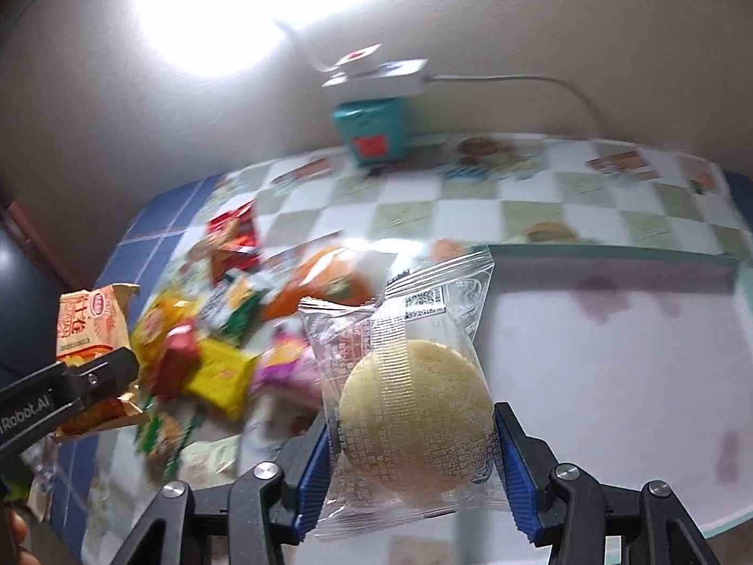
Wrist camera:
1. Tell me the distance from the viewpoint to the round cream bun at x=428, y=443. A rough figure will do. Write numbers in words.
Nine centimetres.
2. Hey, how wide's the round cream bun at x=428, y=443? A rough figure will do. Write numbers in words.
Five centimetres.
